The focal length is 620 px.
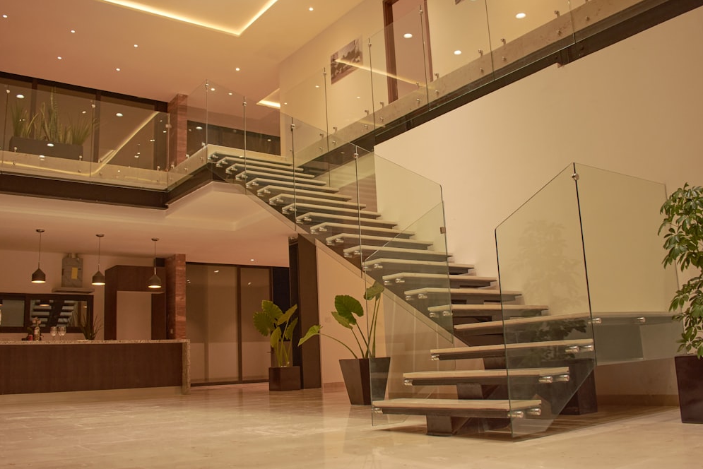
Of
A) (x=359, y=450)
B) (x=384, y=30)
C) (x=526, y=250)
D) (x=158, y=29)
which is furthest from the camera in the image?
(x=158, y=29)

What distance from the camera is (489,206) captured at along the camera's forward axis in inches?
287

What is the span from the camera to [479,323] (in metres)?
5.53

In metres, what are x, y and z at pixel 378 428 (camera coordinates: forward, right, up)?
(4.75, 0.21, -1.49)

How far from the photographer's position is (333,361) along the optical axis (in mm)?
11624

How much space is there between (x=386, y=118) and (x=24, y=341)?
7.05 metres

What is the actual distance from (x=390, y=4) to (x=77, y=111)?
5.54 metres

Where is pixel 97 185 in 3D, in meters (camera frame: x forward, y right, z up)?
(10.12, -4.14, 0.80)

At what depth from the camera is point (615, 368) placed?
5.99 metres

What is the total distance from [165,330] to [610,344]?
435 inches

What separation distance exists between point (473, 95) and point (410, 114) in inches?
45.7

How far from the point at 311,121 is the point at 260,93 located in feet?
18.6

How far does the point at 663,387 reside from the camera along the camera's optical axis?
18.4ft

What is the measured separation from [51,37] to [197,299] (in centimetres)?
674

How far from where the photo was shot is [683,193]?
4307 mm

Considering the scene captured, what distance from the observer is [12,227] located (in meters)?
10.9

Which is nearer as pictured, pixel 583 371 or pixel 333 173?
pixel 583 371

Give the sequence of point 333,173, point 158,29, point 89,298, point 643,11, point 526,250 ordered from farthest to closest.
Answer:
point 89,298 > point 158,29 > point 333,173 > point 643,11 > point 526,250

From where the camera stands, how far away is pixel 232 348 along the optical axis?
50.9 ft

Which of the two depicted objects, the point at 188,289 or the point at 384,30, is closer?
the point at 384,30

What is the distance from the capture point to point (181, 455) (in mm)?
3707

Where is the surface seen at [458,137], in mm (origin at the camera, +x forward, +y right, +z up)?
(7801, 1344, 1223)
